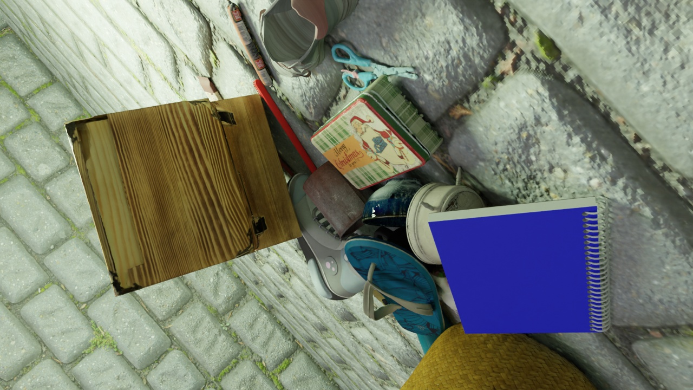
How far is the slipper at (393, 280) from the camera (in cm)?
76.3
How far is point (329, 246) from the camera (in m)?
0.86
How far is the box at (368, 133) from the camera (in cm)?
66.5
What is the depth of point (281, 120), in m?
0.90
